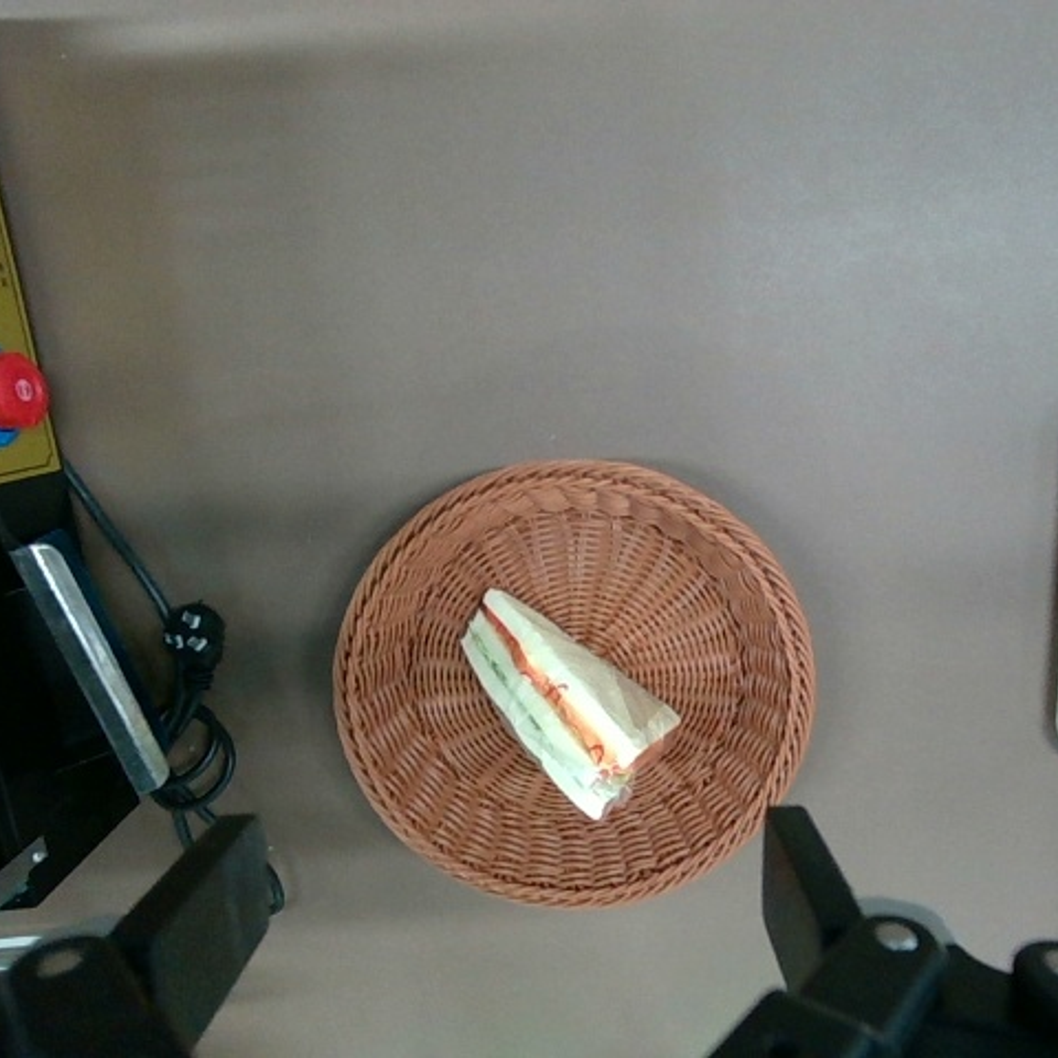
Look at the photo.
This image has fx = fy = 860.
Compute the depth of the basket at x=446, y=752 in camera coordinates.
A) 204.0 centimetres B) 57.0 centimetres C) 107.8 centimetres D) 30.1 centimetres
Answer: B)
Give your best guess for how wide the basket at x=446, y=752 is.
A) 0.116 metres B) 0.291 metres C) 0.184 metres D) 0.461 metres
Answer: B)
